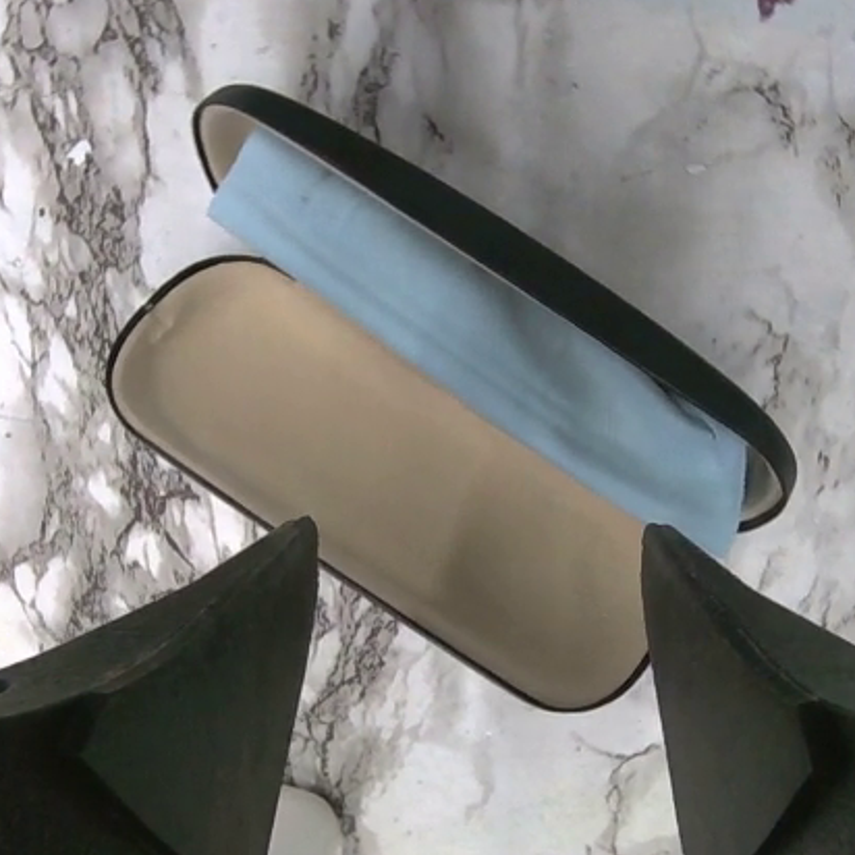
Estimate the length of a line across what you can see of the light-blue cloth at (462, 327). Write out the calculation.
Real size ≈ 13.7 cm
Edges: (230, 173), (740, 512)
Apparent size = √((740 - 230)² + (512 - 173)²) = 612 px
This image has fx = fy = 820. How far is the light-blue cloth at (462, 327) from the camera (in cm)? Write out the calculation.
Distance from the camera = focal length · real size / apparent size = 820 · 13.7 / 612 = 18.4 cm
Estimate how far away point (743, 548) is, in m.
0.22
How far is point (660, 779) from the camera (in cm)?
25.5
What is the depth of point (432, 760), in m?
0.28
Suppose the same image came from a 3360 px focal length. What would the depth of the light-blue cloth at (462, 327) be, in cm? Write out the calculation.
Distance from the camera = focal length · real size / apparent size = 3360 · 13.7 / 612 = 75.2 cm
